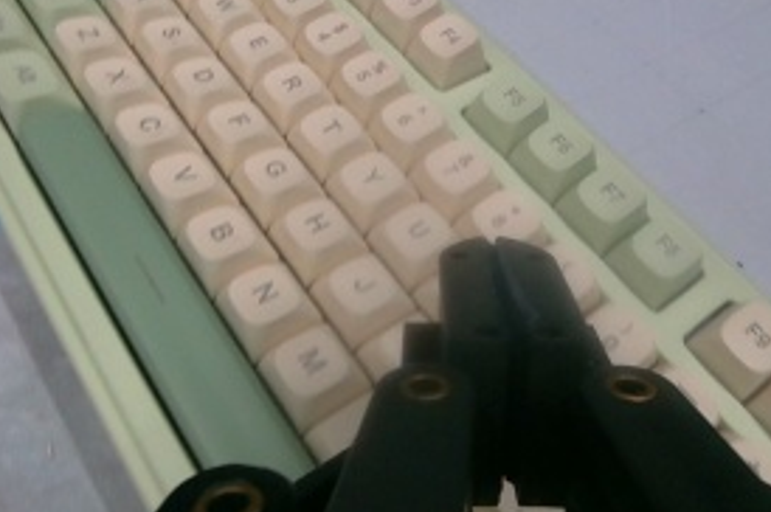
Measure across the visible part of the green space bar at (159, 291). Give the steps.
Actual size ≈ 1.7 cm
Edge pixels: (116, 320), (189, 273)
Apparent size = √((189 - 116)² + (320 - 273)²) = 87 px
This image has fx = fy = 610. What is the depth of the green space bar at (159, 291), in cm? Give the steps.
Depth = focal length × actual size / apparent size = 610 × 1.7 / 87 = 11.9 cm
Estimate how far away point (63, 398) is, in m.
0.14
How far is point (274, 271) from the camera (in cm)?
13.4
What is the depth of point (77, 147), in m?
0.14
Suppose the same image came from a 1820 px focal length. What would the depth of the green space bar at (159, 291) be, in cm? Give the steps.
Depth = focal length × actual size / apparent size = 1820 × 1.7 / 87 = 35.6 cm
